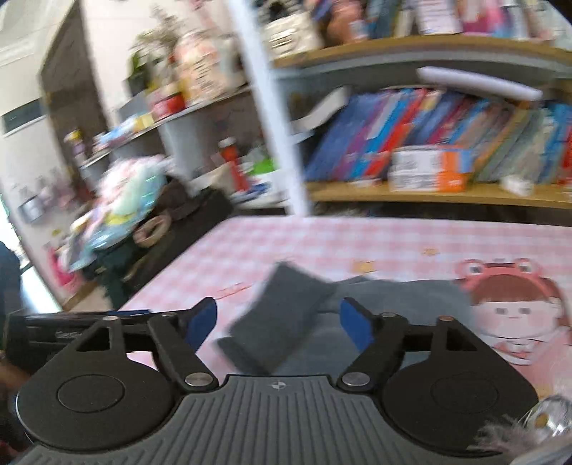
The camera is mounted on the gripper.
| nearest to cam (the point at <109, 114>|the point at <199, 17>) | the point at <199, 17> |
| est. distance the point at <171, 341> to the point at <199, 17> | 34.4 inches |
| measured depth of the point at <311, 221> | 21.4 inches |
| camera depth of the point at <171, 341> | 2.9 inches |
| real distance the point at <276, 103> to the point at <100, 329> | 19.4 inches |
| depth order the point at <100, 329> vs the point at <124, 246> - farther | the point at <124, 246> |
